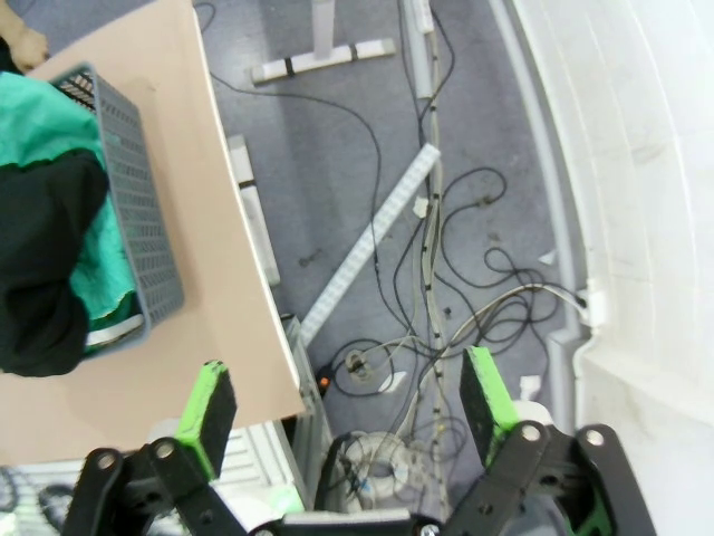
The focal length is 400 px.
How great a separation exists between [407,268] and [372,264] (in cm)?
12.3

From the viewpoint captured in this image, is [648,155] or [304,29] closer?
[648,155]

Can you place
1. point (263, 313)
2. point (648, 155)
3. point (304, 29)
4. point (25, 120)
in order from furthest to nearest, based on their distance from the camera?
point (304, 29) > point (648, 155) > point (263, 313) > point (25, 120)

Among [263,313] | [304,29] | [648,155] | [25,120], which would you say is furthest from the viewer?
[304,29]

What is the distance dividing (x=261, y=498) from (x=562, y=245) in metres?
1.307

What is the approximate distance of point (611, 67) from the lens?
883 mm

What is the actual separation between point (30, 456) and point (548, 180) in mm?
1688

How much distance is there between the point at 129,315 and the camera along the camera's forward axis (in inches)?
14.74

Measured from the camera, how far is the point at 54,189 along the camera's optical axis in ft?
0.864

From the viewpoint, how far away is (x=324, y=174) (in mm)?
1338

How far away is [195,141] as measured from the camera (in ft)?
1.466

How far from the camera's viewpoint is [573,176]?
1284mm

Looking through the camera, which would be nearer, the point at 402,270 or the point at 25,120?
the point at 25,120

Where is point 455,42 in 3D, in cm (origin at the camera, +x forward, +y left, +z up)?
(130.1, -36.4, 87.2)

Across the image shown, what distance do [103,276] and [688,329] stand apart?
1264 millimetres

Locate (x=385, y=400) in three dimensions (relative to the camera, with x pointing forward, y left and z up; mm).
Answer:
(1418, -101, -436)

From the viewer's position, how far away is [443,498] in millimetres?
1472

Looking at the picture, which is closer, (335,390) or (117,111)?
(117,111)

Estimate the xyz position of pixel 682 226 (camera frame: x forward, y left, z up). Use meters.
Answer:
(0.808, -0.844, 0.137)

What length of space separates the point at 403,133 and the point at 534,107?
52.1cm

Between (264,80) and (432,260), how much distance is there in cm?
86.2

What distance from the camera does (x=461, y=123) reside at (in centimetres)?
133.8

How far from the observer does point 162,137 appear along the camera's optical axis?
44.3 cm
